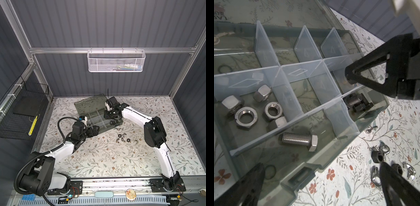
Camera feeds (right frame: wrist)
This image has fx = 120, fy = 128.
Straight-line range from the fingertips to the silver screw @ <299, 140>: 7.4 cm.
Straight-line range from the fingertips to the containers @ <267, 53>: 14.6 cm.
